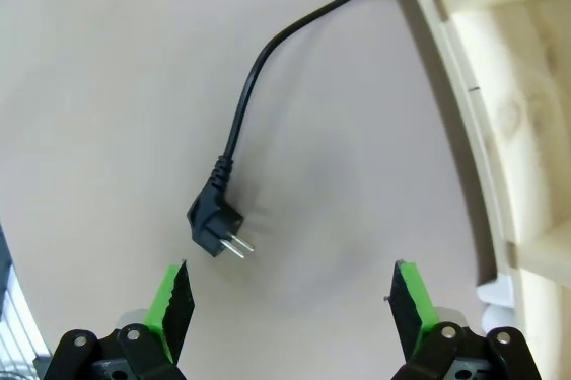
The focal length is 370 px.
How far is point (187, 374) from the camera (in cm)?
27.4
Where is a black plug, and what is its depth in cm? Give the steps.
Pixel: (216, 223)
Edge pixels: (188, 217), (231, 207)
Size in pixels = √((231 - 188)² + (217 - 207)²) = 44 px
Physical size ≈ 3.2 cm
Depth = focal length × physical size / size in pixels = 370 × 3.2 / 44 = 26.9 cm
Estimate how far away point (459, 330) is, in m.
0.09
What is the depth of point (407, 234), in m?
0.28
